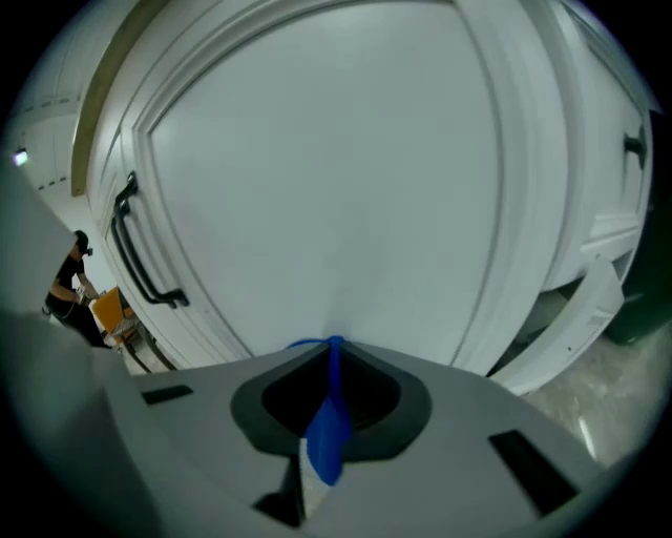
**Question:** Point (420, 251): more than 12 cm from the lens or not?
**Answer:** no

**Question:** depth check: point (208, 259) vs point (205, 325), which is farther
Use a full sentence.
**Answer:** Checking point (208, 259) against point (205, 325), the farther from the camera turns out to be point (205, 325).

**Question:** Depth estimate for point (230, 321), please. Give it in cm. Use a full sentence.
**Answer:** The distance from the camera to point (230, 321) comes out to 12.3 cm.

